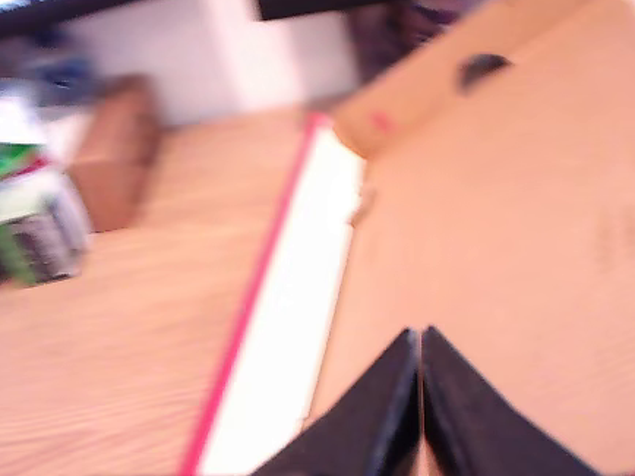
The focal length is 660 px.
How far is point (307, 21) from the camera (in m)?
0.583
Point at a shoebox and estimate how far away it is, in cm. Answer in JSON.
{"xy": [114, 158], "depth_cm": 45.4}
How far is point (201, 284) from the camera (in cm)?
40.2
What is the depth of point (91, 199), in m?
0.455
